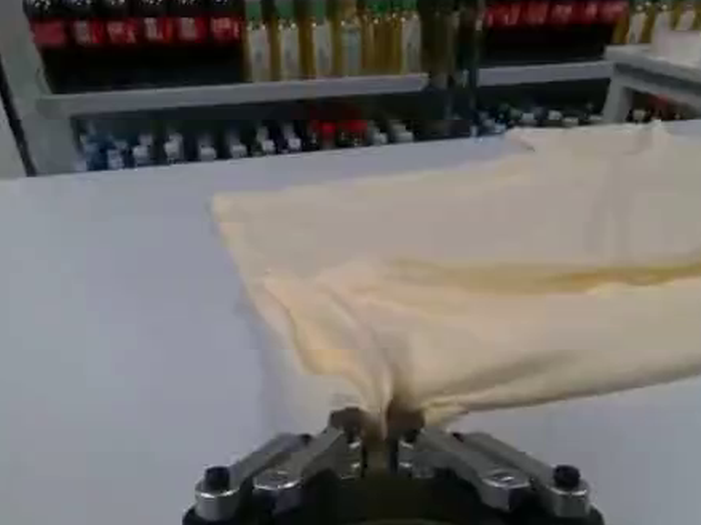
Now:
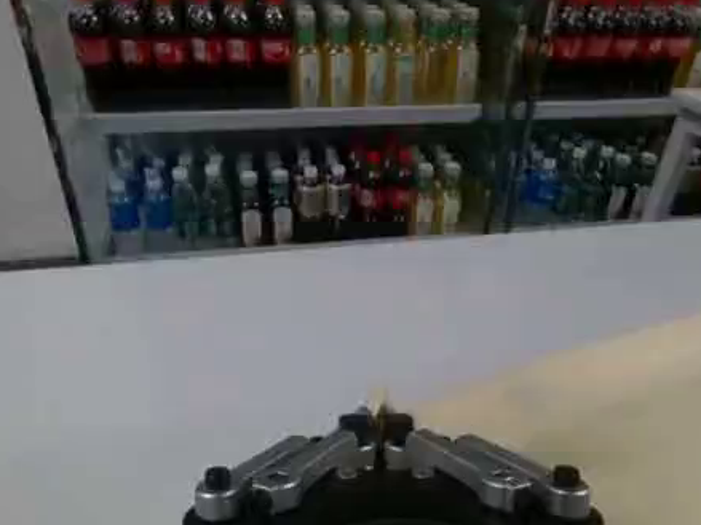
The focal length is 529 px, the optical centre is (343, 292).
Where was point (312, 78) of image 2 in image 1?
[262, 54]
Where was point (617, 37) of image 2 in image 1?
[553, 3]
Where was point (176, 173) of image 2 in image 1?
[137, 151]
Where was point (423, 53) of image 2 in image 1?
[368, 25]
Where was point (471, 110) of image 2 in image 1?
[419, 80]
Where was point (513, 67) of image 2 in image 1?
[454, 36]
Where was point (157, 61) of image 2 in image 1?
[110, 41]
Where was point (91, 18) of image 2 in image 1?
[45, 2]
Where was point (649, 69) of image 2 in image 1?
[586, 33]
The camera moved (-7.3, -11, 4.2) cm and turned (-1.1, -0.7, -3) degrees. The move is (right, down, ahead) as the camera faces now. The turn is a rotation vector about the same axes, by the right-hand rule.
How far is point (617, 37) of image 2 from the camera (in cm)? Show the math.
In image 1: (553, 3)
Lens distortion: small
With the camera's turn undone = (553, 3) rotated by (1.1, 0.7, 3) degrees = (578, 0)
Parallax in x = 578 − 617 = -39 px
Pixels from centre = 578 − 343 = 235 px
Depth = (focal length × move right − pixels from centre × move ahead) / parallax = (529 × (-7.3) − 235 × 4.2) / (-39) = (-3861.7 − 987) / (-39) = -4848.7 / (-39) = 124.3 cm
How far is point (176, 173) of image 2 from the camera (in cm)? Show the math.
In image 1: (137, 151)
Lens distortion: small
With the camera's turn undone = (137, 151) rotated by (1.1, 0.7, 3) degrees = (151, 130)
Parallax in y = 130 − 173 = -43 px
Pixels from centre = 130 − 292 = -162 px
Depth = (focal length × move down − pixels from centre × move ahead) / parallax = (529 × (-11) − (-162) × 4.2) / (-43) = (-5819 − (-680.4)) / (-43) = -5138.6 / (-43) = 119.5 cm
